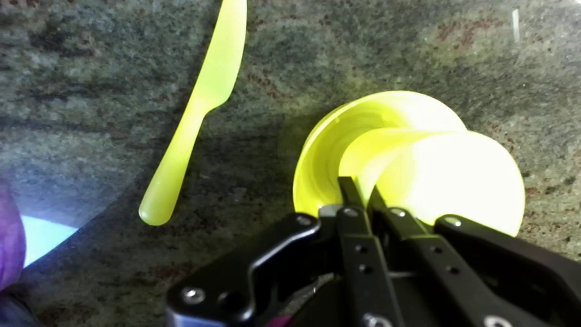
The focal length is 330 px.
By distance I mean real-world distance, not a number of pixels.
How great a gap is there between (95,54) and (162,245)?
0.467 ft

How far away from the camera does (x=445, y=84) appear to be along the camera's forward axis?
0.799ft

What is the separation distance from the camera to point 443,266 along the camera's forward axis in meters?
0.090

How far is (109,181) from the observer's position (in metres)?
0.235

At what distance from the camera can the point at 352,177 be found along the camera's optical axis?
0.549 feet

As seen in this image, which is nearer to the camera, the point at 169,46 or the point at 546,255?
the point at 546,255

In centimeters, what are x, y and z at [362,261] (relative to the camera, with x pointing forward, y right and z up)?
(9.2, 1.9, -2.7)

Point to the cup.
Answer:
(458, 177)

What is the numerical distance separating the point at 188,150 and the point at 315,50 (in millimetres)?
110

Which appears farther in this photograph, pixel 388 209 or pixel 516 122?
pixel 516 122

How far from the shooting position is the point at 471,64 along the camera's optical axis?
241 millimetres

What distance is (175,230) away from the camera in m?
0.254

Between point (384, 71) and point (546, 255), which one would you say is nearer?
point (546, 255)

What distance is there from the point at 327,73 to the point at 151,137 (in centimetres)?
12.8

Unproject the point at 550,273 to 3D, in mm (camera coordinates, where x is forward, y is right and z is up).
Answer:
(94, 73, -30)

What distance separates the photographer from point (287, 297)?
0.115 meters

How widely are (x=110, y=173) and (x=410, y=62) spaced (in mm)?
224

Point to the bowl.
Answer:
[313, 168]

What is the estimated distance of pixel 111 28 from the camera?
7.96 inches
